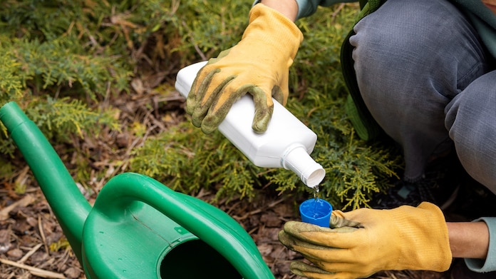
**Question:** For this image, determine the depth of the green watering can.
**Answer:** 46.4 inches

**Question:** Find the distance between the yellow gardening glove at (370, 243) and the spot at (84, 143).
**Answer:** 27.0 inches

**Question:** Less than 30 inches from the camera: is that where the white plastic bottle is?
**Answer:** No

